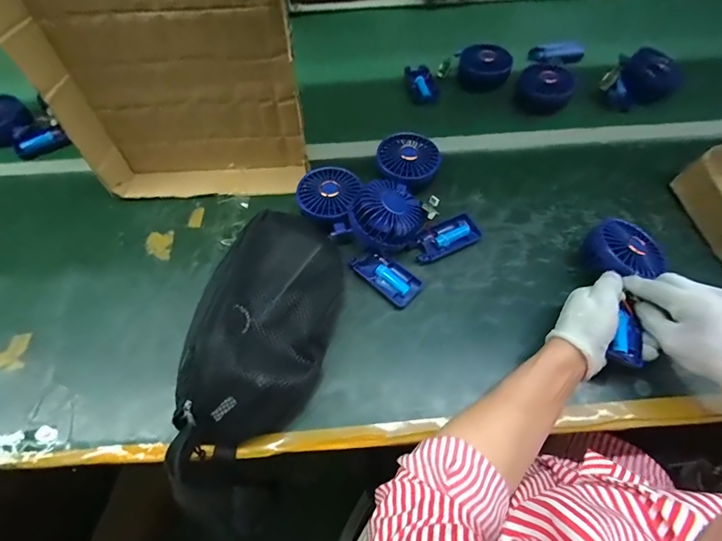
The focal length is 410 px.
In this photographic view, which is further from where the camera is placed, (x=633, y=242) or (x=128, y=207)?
(x=128, y=207)

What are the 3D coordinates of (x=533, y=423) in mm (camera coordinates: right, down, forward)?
(162, 144, 380)

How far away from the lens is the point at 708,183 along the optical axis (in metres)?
0.53

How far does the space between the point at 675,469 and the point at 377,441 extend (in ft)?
2.44

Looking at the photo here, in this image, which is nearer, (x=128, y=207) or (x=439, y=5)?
(x=128, y=207)

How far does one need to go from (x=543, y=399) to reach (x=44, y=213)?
0.67 m

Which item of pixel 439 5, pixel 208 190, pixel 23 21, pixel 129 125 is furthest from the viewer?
pixel 439 5

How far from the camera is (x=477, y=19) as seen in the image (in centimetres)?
106.1

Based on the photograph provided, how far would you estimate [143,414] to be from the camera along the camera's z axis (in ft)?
1.45

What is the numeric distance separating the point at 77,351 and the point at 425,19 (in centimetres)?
95.4

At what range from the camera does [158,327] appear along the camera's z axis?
1.599 feet

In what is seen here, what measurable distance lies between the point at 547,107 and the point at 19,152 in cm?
85.5

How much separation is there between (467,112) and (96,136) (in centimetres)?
59.9

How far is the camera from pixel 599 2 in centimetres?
103.4

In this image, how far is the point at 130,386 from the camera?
45.8 centimetres

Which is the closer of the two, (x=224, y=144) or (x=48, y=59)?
(x=48, y=59)

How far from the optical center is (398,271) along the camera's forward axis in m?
0.51

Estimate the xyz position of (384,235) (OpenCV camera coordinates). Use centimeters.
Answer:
(2.8, -4.2, 48.7)

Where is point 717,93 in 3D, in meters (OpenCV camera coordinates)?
(0.720, -0.359, 0.819)

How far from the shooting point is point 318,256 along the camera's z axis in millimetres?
467

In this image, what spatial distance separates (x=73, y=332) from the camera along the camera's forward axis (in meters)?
0.48

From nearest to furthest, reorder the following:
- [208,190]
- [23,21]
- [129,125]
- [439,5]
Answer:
[23,21]
[129,125]
[208,190]
[439,5]

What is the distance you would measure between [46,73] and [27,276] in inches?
9.71
